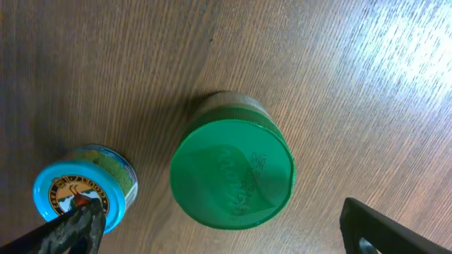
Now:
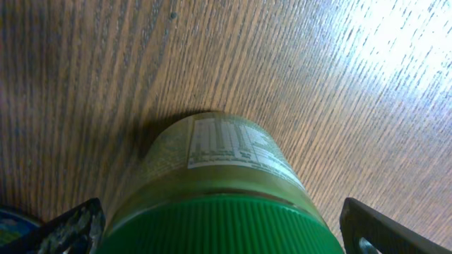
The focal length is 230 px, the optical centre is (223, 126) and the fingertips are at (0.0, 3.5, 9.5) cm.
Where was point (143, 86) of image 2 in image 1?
[193, 77]
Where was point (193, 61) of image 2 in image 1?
[221, 63]
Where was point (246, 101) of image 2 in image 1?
[249, 86]
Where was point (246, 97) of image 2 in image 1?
[249, 84]
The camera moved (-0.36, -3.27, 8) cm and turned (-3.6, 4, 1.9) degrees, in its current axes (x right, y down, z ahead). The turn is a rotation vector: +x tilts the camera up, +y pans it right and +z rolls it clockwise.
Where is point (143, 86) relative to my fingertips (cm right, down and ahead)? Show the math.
In image 1: (193, 77)
Lens distortion: small
Without the rotation = (193, 77) rotated by (3.6, -4, -1.9) degrees = (174, 62)
Shift in x = 174 − 143 = 31 px
Pixels from centre = 174 − 223 = -49 px
Depth = (focal length × move right − pixels from centre × move ahead) / shift = (230 × (-0.36) − (-49) × 8) / 31 = (-82.8 − (-392)) / 31 = 309.2 / 31 = 10.0 cm
Right of the camera = (x − centre x) × depth / focal length = (143 − 223) × 10.0 / 230 = -3.5 cm
Down from the camera = (y − centre y) × depth / focal length = (86 − 126) × 10.0 / 230 = -1.7 cm
From the fingertips = (right, down, depth) − fingertips = (-3.5, -1.7, 10.0) − (0.0, 3.5, 9.5) = (-3.5, -5.2, 0.5) cm
Would the fingertips close on that exact spot? no
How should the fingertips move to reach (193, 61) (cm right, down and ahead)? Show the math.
In image 1: (221, 63)
Lens distortion: small, but the point shifts too little to triangulate reliably
Estimated depth ≈ 9.7 cm
Right of the camera = (x − centre x) × depth / focal length = (193 − 223) × 9.7 / 230 = -1.3 cm
Down from the camera = (y − centre y) × depth / focal length = (61 − 126) × 9.7 / 230 = -2.7 cm
From the fingertips = (right, down, depth) − fingertips = (-1.3, -2.7, 9.7) − (0.0, 3.5, 9.5) = (-1.3, -6.2, 0.2) cm
Would the fingertips close on that exact spot? no
